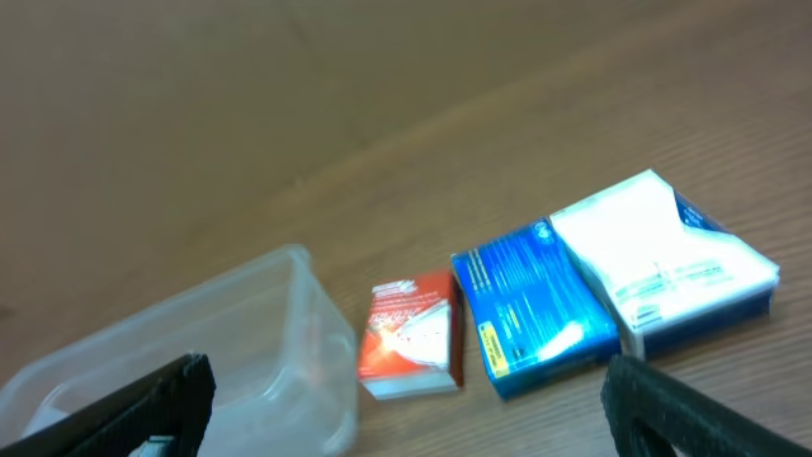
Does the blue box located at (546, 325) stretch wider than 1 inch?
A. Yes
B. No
A
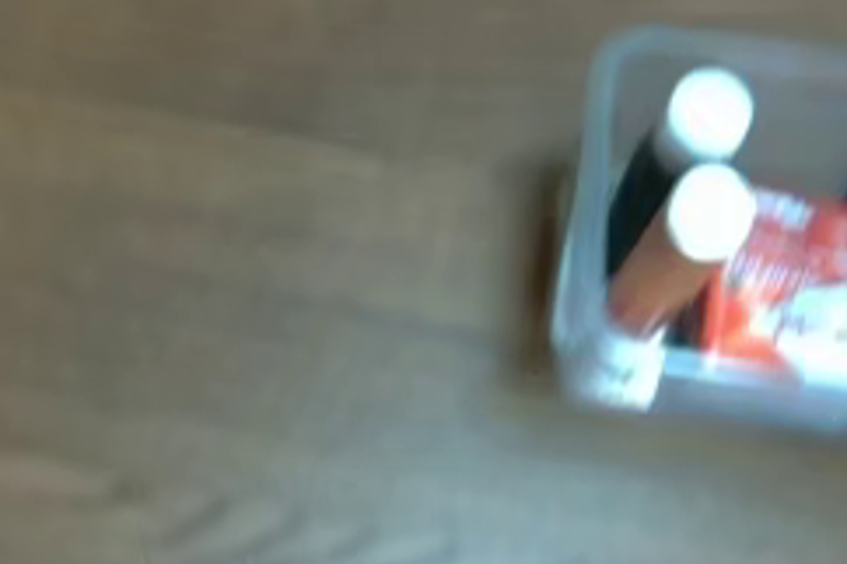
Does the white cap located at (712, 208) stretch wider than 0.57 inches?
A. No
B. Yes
B
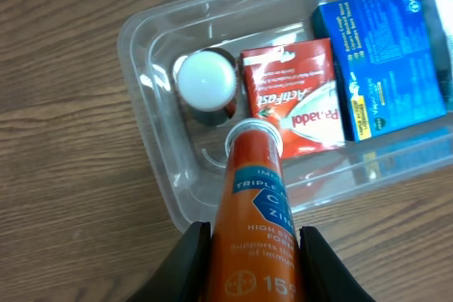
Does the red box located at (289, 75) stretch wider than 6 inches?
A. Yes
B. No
B
